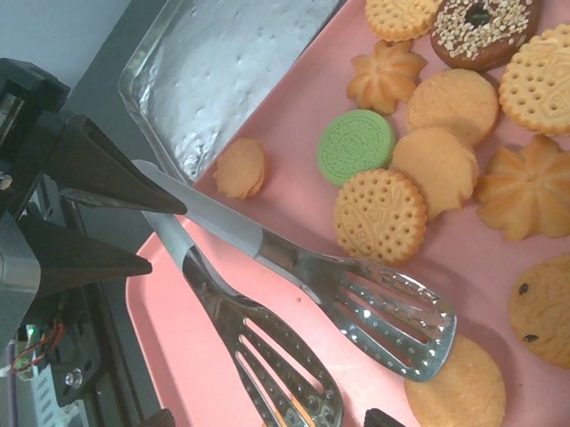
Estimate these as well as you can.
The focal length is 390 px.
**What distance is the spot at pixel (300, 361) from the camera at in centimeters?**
14.2 centimetres

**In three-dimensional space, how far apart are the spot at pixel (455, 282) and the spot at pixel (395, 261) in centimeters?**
2.6 centimetres

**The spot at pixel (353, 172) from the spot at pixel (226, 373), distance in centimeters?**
13.8 centimetres

